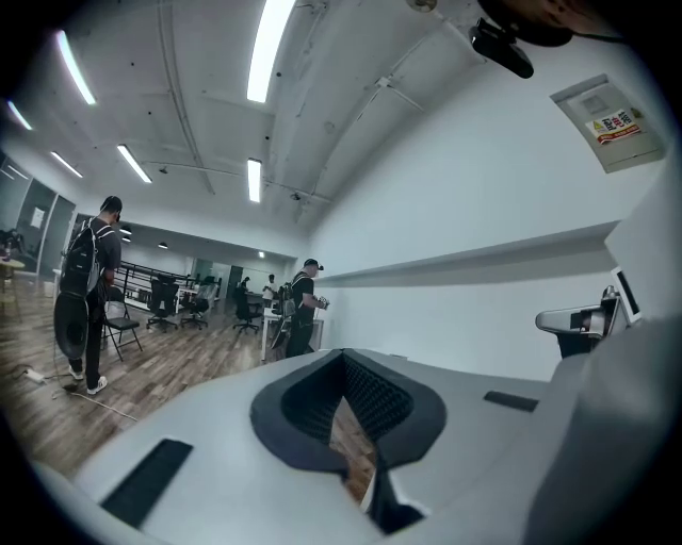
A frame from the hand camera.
[request] Give an estimate of the distance between the point at (373,243) and the point at (490,247). (in m) Round it.
[reply] 1.1
[request] How far into the scene is the point at (319,241), counting from the camera in m? Round it.
[reply] 3.6
[request] The point at (326,281) is how far from the point at (256,340) in m? Round it.
[reply] 2.3
